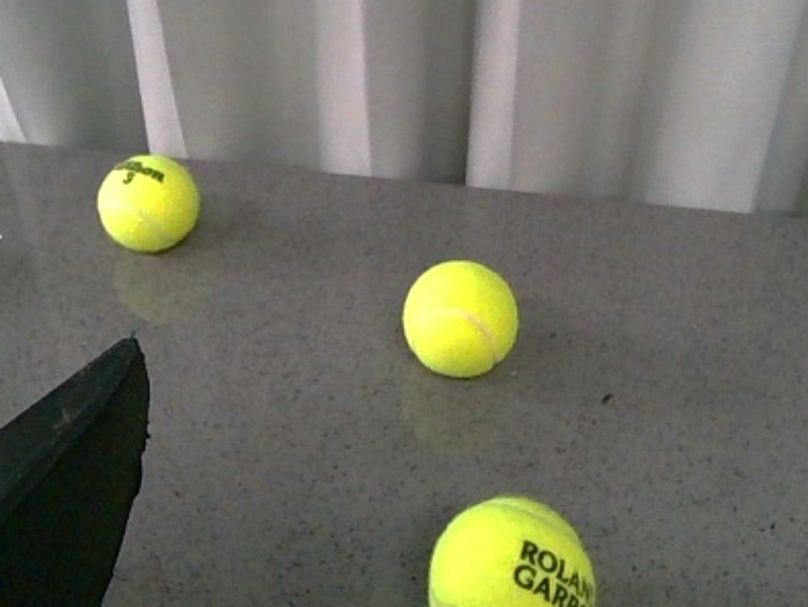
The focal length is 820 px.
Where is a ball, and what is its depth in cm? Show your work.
Position in the image: (511, 595)
Endpoints: (429, 581), (593, 581)
Span in pixels = 593 - 429 = 164 px
True span: about 6.3 cm
Distance = focal length * true span / span in pixels = 820 * 6.3 / 164 = 31.5 cm
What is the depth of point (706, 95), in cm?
61.7
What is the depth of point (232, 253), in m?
0.59
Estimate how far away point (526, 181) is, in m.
0.67
